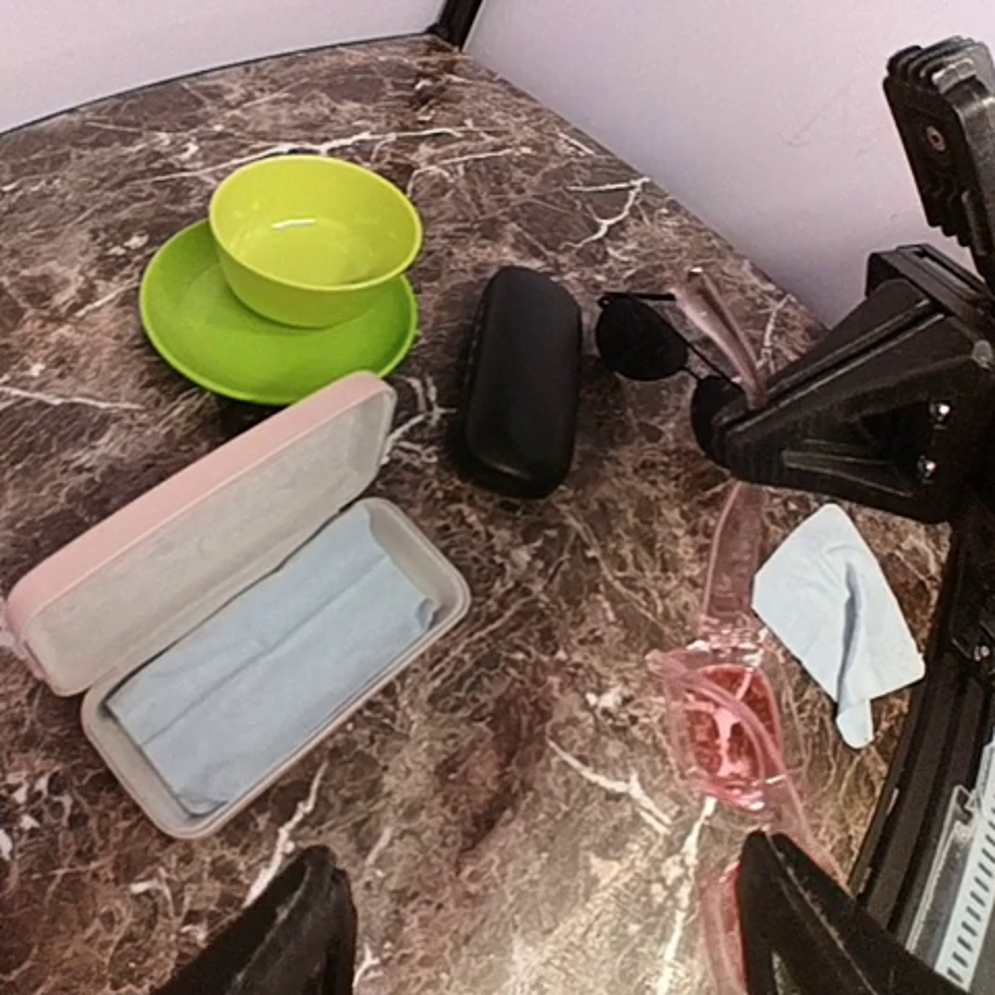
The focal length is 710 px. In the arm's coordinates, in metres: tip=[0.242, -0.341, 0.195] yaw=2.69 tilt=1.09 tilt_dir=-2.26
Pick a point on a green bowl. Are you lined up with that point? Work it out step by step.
Green bowl: pixel (311, 233)
Going straight down, the gripper lands at: (348, 910)
Gap right in the image ~ -0.076 m
Gap up in the image ~ 0.339 m
Image right, in the arm's axes = (cos(yaw), sin(yaw)) = (cos(2.69), sin(2.69)) = (-0.900, 0.436)
Image up, in the arm's axes = (-sin(yaw), cos(yaw)) = (-0.436, -0.900)
Move = gap right * image right + gap up * image up = -0.076 * (-0.900, 0.436) + 0.339 * (-0.436, -0.900) = (-0.079, -0.338) m
Goal = tip + move = (0.242, -0.341) + (-0.079, -0.338) = (0.163, -0.679) m
Length of the move = sqrt((-0.079)**2 + (-0.338)**2) = 0.347 m
Lined up (within 0.02 m)? 0.347 >= 0.02, so no
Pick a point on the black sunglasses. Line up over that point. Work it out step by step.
Black sunglasses: pixel (643, 334)
Going straight down, the gripper lands at: (348, 910)
Gap right in the image ~ 0.129 m
Gap up in the image ~ 0.315 m
Image right, in the arm's axes = (cos(yaw), sin(yaw)) = (cos(2.69), sin(2.69)) = (-0.900, 0.436)
Image up, in the arm's axes = (-sin(yaw), cos(yaw)) = (-0.436, -0.900)
Move = gap right * image right + gap up * image up = 0.129 * (-0.900, 0.436) + 0.315 * (-0.436, -0.900) = (-0.253, -0.227) m
Goal = tip + move = (0.242, -0.341) + (-0.253, -0.227) = (-0.011, -0.568) m
Length of the move = sqrt((-0.253)**2 + (-0.227)**2) = 0.340 m
Lined up before moving (within 0.02 m)? 0.340 >= 0.02, so no
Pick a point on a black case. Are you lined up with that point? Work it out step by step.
Black case: pixel (519, 380)
Going straight down, the gripper lands at: (348, 910)
Gap right in the image ~ 0.051 m
Gap up in the image ~ 0.249 m
Image right, in the arm's axes = (cos(yaw), sin(yaw)) = (cos(2.69), sin(2.69)) = (-0.900, 0.436)
Image up, in the arm's axes = (-sin(yaw), cos(yaw)) = (-0.436, -0.900)
Move = gap right * image right + gap up * image up = 0.051 * (-0.900, 0.436) + 0.249 * (-0.436, -0.900) = (-0.154, -0.202) m
Goal = tip + move = (0.242, -0.341) + (-0.154, -0.202) = (0.088, -0.543) m
Length of the move = sqrt((-0.154)**2 + (-0.202)**2) = 0.254 m
Lined up (within 0.02 m)? 0.254 >= 0.02, so no
